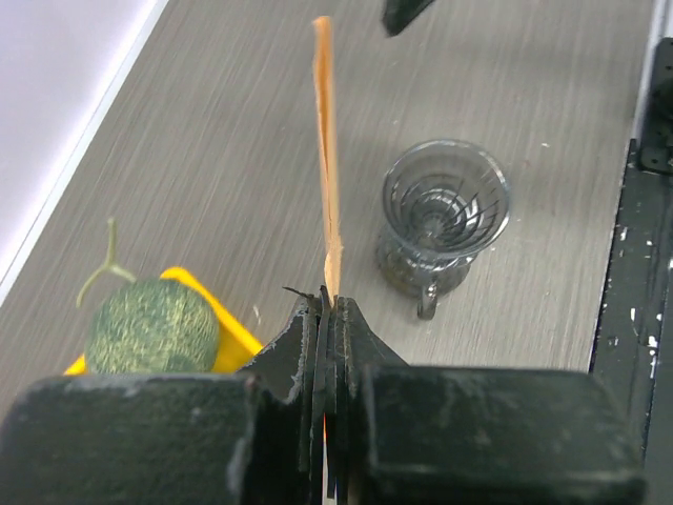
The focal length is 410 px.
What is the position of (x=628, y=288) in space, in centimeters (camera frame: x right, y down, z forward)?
(33.1, 3.9, 46.5)

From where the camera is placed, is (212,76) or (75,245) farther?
(212,76)

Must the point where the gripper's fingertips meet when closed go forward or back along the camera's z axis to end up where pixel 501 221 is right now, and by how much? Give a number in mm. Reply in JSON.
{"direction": "forward", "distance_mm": 180}

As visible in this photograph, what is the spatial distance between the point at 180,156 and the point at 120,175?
8.8cm

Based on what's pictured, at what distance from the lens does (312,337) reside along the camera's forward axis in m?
0.10

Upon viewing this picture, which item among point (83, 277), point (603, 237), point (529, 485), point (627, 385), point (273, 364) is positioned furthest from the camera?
point (83, 277)

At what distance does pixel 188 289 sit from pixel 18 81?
1.198 feet

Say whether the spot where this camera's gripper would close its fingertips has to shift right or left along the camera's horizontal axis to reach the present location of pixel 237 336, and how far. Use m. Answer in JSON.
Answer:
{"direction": "left", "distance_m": 0.101}

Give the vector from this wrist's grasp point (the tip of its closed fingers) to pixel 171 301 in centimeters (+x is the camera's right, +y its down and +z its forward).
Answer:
(-14.5, 2.4, 22.0)

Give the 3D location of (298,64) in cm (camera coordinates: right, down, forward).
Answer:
(-5.7, -27.5, 59.5)

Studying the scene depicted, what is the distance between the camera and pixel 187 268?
0.52 metres

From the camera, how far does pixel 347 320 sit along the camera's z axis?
114 mm

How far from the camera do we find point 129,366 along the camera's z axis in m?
0.34

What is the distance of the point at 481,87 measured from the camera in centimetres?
55.7

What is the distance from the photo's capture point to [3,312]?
1.730 feet

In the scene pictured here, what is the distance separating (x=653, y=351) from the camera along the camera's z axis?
0.44m

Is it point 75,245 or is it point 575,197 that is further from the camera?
point 75,245

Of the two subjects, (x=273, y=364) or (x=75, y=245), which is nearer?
(x=273, y=364)

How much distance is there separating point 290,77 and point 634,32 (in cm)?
47.9

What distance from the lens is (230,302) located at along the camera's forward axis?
0.50 m

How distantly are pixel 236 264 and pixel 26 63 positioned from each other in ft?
1.17

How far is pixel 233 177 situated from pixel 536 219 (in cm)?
38.9

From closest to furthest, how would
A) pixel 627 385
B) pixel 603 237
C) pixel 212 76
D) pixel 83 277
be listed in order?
1. pixel 627 385
2. pixel 603 237
3. pixel 83 277
4. pixel 212 76

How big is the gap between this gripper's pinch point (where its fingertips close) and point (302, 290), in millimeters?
353

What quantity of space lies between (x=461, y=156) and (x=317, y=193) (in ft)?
0.73

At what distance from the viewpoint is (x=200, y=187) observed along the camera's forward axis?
55.3 centimetres

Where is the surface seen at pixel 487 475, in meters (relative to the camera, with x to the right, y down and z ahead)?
(0.011, 0.016, 0.030)
